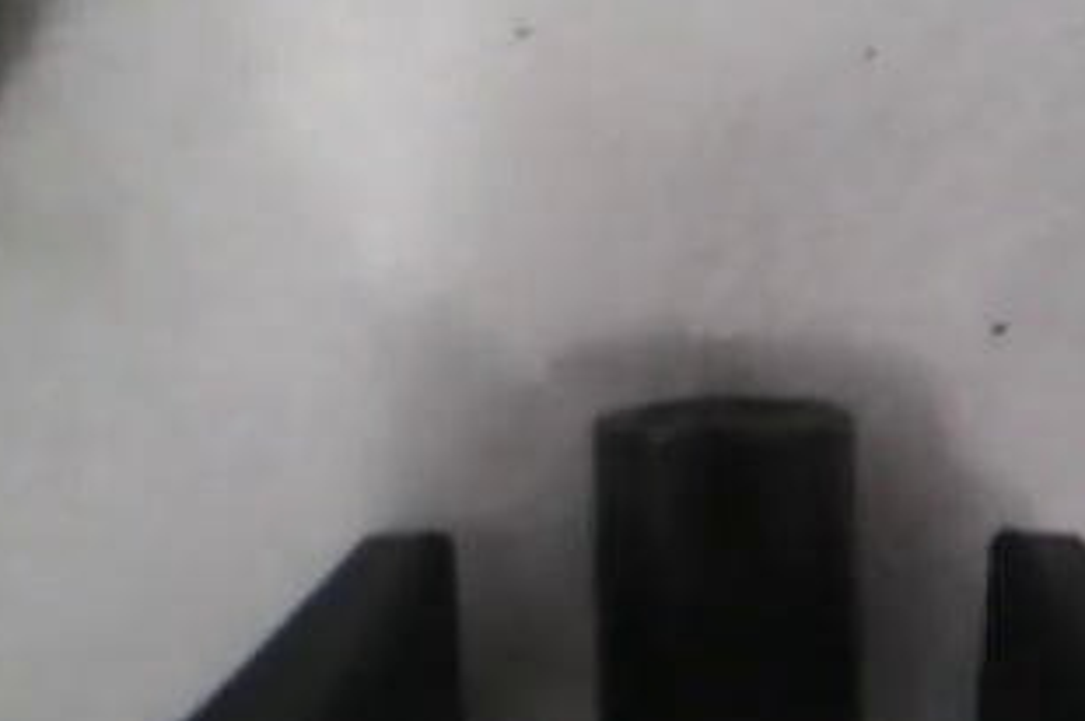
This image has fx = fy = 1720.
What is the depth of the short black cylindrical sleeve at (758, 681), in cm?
11.2
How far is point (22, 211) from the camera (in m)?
0.118
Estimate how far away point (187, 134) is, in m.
0.118
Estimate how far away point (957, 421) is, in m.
0.122
